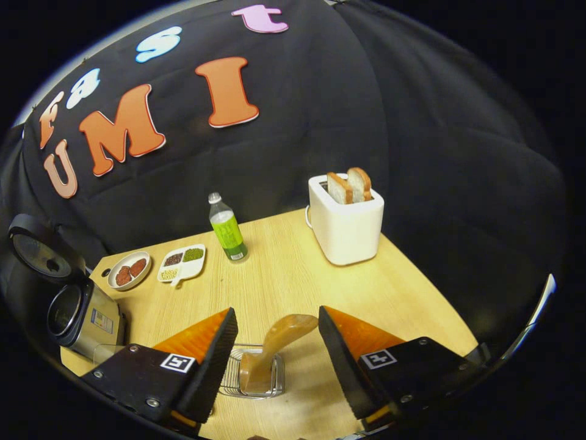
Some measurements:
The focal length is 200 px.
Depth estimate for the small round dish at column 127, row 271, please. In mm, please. 484 mm.
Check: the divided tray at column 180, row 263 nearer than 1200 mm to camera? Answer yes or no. Yes.
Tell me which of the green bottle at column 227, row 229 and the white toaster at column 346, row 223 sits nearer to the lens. The white toaster.
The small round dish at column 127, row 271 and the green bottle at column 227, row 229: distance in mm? 464 mm.
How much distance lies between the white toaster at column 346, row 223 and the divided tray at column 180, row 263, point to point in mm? 482 mm.
